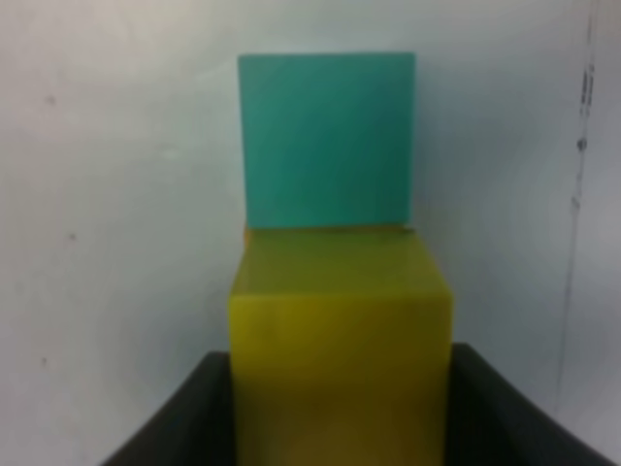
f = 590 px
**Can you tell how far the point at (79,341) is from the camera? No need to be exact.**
0.19 m

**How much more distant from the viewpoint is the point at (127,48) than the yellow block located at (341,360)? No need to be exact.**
0.05 m

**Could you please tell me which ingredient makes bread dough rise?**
Yeast, usually.

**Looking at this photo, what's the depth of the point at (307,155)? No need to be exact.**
0.16 m

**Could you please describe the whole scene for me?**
A robot gripper with dark fingers is at the bottom of the view, with a yellow block between them. Just beyond the block is a flat-looking teal square. Both are over a pale grey surface with a few small specks and a dark, thin line down the right side.

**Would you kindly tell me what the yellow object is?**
It looks like a plain yellow block.

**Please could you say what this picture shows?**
It shows a close view of a yellow block between dark gripper fingers, with a teal square next to it on a pale, speckled surface.

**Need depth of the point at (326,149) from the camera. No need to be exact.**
0.16 m

